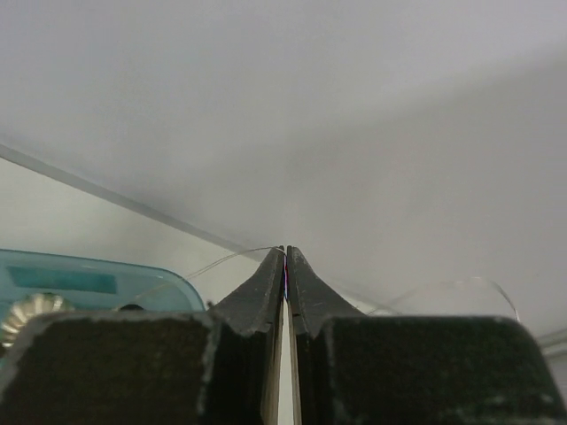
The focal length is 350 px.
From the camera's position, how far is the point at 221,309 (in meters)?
0.08

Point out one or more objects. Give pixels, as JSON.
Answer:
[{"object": "thin wire", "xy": [221, 259]}]

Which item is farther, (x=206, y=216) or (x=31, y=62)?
(x=206, y=216)

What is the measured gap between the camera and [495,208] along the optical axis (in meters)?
0.42

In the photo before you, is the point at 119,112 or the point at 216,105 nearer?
the point at 216,105

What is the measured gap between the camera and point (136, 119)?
1.531ft

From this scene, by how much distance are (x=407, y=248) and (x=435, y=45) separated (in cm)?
29.5

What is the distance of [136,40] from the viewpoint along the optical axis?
0.38 metres

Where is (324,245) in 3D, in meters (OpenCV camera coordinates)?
(0.060, 0.050, 0.563)

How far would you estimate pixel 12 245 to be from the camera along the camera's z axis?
49.9 centimetres

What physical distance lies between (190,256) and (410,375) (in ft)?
1.90

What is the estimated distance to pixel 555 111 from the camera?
0.32 m

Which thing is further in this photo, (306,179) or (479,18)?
(306,179)

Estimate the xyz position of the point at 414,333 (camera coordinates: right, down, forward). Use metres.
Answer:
(0.012, 0.011, 0.033)

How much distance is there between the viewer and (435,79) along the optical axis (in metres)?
0.33

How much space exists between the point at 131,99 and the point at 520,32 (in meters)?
0.42

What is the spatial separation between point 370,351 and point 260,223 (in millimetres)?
535

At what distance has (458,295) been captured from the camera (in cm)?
57.1
